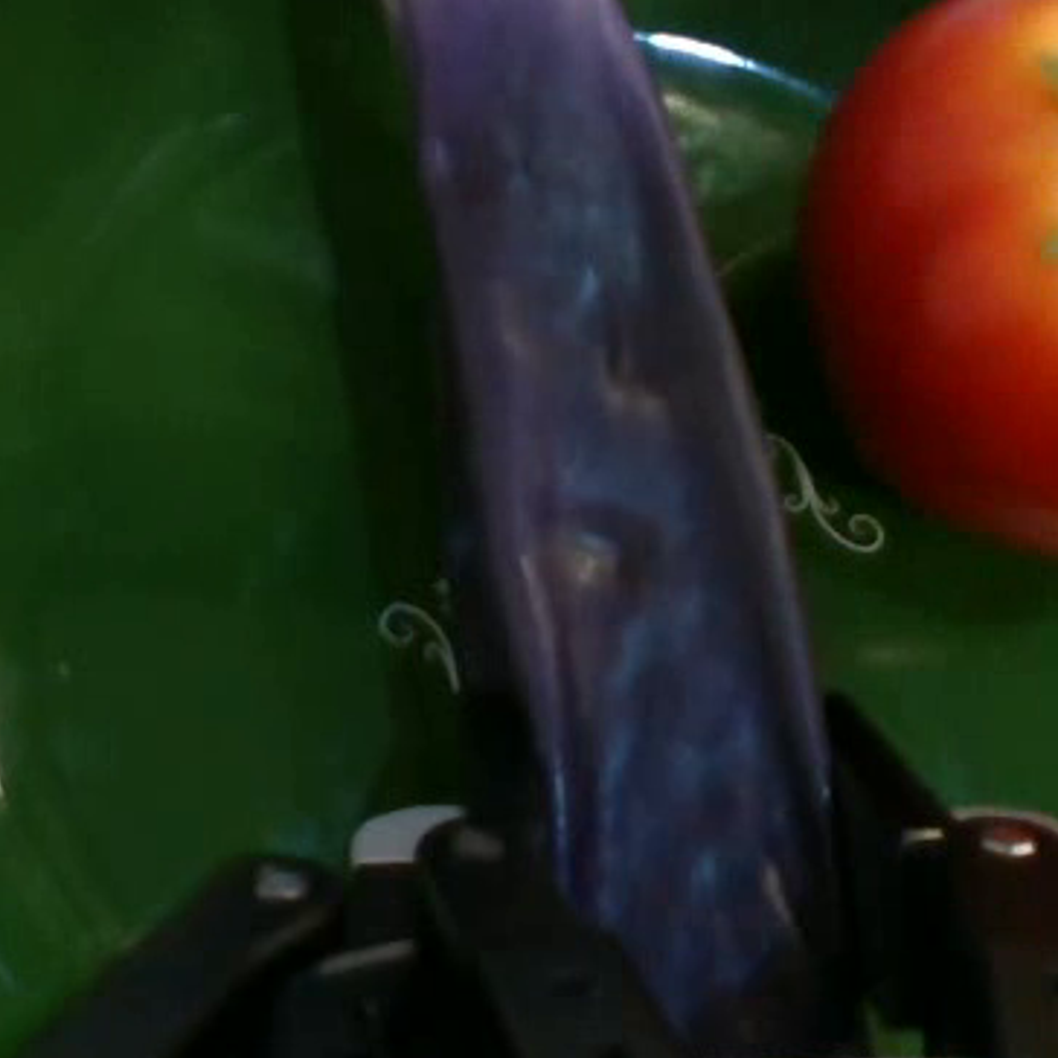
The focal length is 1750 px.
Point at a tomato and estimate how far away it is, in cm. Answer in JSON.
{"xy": [1056, 382], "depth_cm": 19.5}
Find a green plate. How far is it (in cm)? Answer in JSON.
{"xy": [62, 515], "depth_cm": 22.9}
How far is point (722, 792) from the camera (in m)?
0.164
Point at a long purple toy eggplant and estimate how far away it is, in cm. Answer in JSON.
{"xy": [623, 486], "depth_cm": 17.3}
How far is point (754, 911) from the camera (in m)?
0.161
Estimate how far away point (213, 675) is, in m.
0.226
